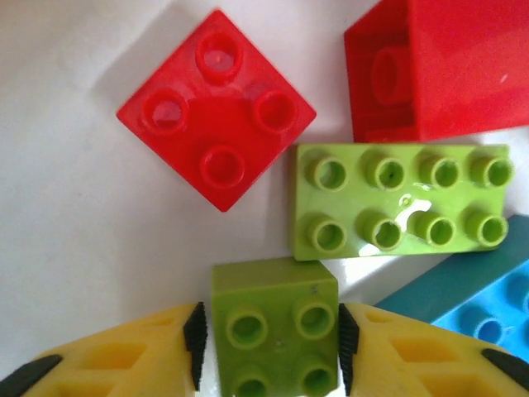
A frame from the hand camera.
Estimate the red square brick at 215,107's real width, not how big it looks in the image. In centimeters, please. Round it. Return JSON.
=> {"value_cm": 3}
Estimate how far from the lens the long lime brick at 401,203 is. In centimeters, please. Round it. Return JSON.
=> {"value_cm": 9}
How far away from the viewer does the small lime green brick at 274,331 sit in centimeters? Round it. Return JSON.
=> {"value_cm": 8}
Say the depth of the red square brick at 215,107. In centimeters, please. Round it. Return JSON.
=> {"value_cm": 7}
